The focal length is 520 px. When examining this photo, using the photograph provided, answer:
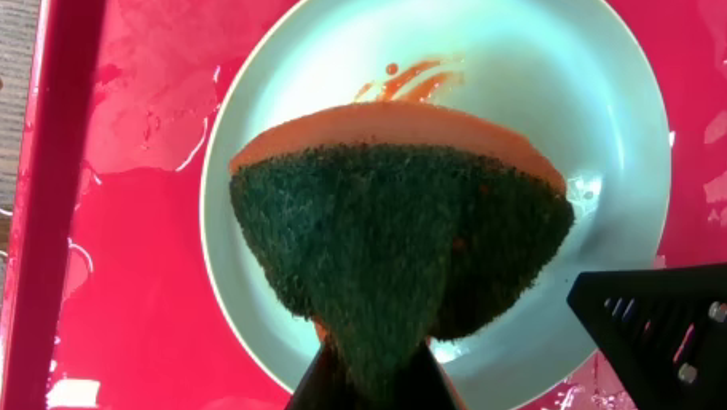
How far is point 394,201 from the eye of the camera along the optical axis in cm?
7.7

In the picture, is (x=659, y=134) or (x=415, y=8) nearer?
(x=415, y=8)

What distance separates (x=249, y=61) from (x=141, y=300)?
0.097 m

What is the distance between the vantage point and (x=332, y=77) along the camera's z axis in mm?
191

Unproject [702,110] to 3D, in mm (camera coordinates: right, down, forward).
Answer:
(155, -43, 229)

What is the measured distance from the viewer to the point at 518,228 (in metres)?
0.083

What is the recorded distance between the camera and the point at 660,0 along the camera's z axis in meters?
0.211

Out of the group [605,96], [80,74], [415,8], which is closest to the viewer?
[80,74]

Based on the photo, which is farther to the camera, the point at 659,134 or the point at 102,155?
the point at 659,134

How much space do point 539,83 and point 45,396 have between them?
8.83 inches

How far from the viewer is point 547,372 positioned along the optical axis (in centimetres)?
23.2

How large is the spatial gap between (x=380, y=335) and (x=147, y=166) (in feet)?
0.448

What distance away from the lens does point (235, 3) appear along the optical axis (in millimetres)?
177

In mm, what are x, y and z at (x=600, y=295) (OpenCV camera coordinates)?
(90, 34, 196)

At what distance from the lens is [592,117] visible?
21.8cm

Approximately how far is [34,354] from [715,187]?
11.61 inches

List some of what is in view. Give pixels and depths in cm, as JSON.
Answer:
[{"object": "sponge", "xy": [400, 248], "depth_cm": 7.7}]

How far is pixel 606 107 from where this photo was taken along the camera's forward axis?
0.218 m
